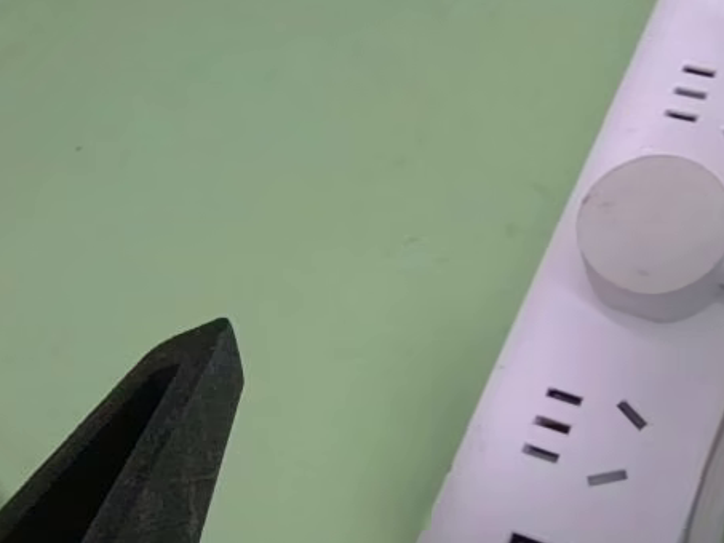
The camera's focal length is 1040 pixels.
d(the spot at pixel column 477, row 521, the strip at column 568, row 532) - 1.8cm
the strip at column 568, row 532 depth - 18.9cm
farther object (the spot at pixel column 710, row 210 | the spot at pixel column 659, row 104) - the spot at pixel column 659, row 104
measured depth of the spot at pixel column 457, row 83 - 29.6cm
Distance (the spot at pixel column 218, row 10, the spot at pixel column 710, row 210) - 19.1cm
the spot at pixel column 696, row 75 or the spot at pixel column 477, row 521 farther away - the spot at pixel column 696, row 75
